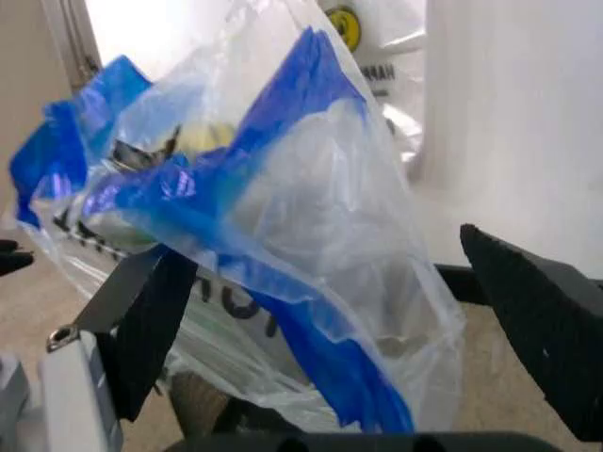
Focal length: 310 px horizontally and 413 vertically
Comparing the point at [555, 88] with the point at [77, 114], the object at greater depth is the point at [555, 88].
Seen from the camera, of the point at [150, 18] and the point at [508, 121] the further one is the point at [150, 18].
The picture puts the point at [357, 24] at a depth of 48.2 centimetres.
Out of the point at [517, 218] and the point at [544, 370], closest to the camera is the point at [544, 370].
